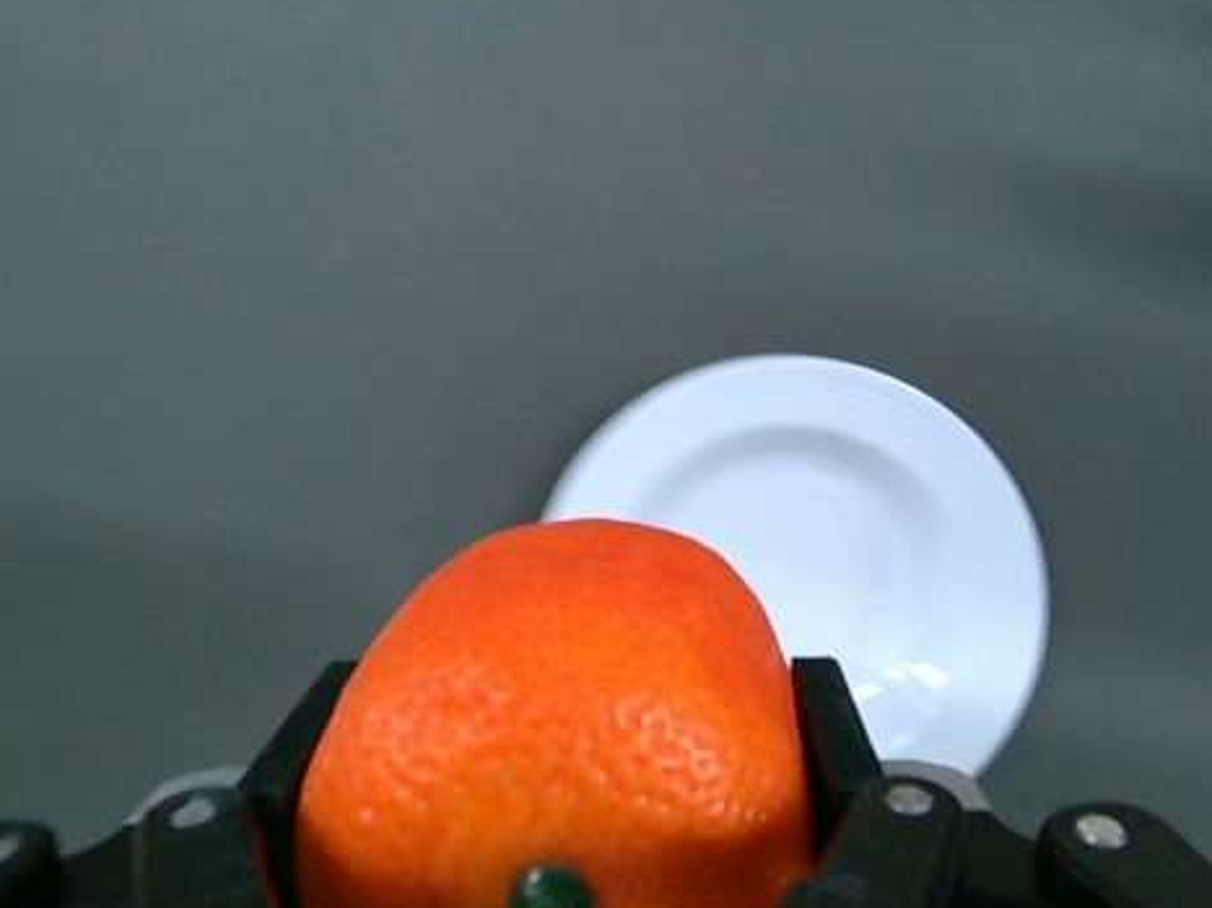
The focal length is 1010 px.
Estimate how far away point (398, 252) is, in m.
0.462
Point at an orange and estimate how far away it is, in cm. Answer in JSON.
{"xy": [556, 748], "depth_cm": 11.5}
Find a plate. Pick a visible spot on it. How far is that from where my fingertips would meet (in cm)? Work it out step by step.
Where the fingertips would meet: pixel (585, 746), depth ≈ 16.4 cm
Plate: pixel (847, 525), depth ≈ 45.9 cm
Forward = object depth - fingertip depth = 45.9 - 16.4 = 29.5 cm
Right of the fingertips ≈ 10.1 cm
Down from the fingertips ≈ 1.0 cm
Distance = sqrt(forward^2 + right^2 + down^2) = sqrt(29.5^2 + 10.1^2 + 1.0^2) = 31.2 cm
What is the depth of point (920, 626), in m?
0.456
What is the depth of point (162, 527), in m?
0.474
